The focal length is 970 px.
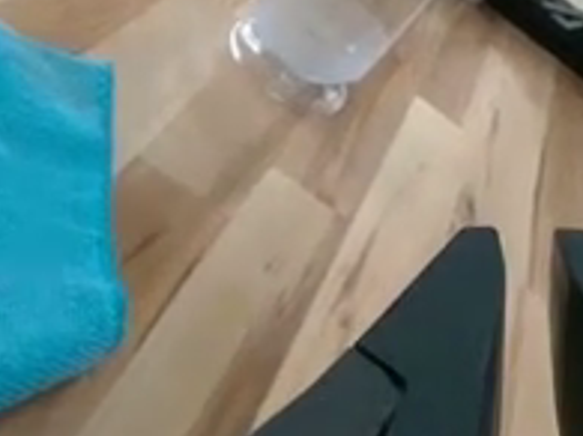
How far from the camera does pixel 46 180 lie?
1.129 feet

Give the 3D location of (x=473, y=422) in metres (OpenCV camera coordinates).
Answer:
(0.012, 0.013, 0.064)

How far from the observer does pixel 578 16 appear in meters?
0.715

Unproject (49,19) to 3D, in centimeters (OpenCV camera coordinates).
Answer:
(-9.9, -8.3, 41.6)

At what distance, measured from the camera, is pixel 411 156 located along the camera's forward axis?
49.7cm

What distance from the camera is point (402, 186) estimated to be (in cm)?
47.0

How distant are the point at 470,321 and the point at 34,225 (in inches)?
10.44

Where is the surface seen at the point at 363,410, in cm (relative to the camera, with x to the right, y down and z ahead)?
(0.5, 1.3, 6.6)

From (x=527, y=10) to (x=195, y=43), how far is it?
34.4 centimetres

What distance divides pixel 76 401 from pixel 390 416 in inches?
9.56

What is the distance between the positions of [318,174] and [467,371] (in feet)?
1.216

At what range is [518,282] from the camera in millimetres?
469

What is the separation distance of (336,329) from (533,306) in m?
0.131

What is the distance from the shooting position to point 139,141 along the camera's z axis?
39.0 cm

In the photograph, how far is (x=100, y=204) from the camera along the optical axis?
34.9 cm

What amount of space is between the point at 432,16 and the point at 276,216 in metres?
0.293

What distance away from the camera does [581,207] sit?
564mm

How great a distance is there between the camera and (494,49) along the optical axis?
666mm
